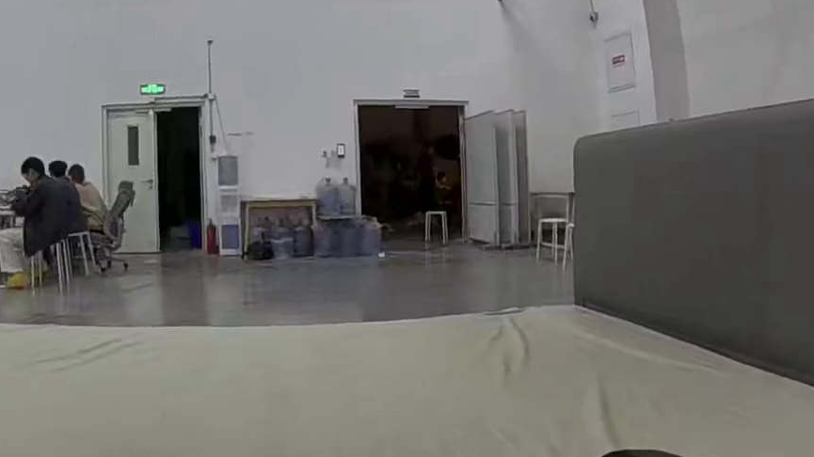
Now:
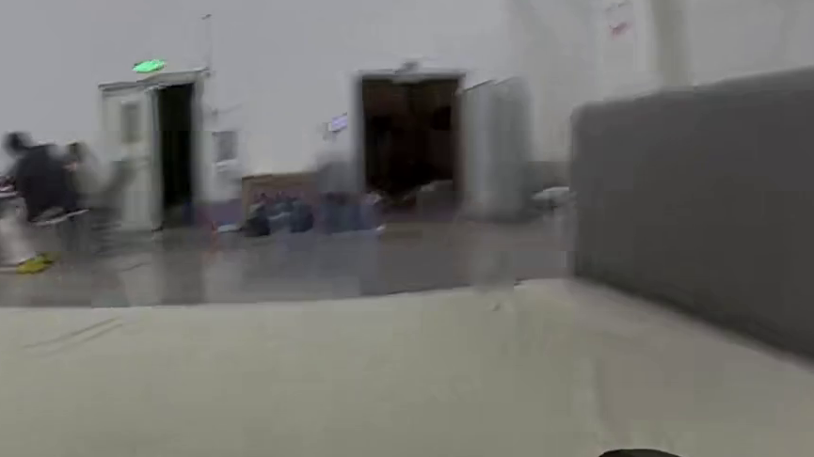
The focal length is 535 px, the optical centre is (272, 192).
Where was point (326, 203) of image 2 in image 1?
[328, 229]
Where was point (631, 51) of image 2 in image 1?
[631, 82]
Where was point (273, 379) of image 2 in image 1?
[282, 398]
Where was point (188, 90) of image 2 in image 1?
[193, 114]
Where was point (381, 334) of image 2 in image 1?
[387, 356]
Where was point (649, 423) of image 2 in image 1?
[653, 437]
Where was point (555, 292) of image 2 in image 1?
[558, 318]
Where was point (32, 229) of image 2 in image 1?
[35, 248]
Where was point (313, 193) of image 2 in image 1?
[316, 218]
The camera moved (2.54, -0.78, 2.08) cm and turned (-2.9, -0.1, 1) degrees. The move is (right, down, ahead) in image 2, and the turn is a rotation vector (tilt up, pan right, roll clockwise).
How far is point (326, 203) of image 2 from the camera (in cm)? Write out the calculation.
In image 1: (328, 229)
Lens distortion: small
Without the rotation = (328, 229) rotated by (2.9, 0.1, -1) degrees = (329, 201)
Disparity in x = 329 - 326 = 3 px, too small to triangulate
Estimated depth ≈ 667.6 cm
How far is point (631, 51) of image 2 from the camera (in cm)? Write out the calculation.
In image 1: (631, 82)
Lens distortion: too large to triangulate
Estimated depth ≈ 677.4 cm
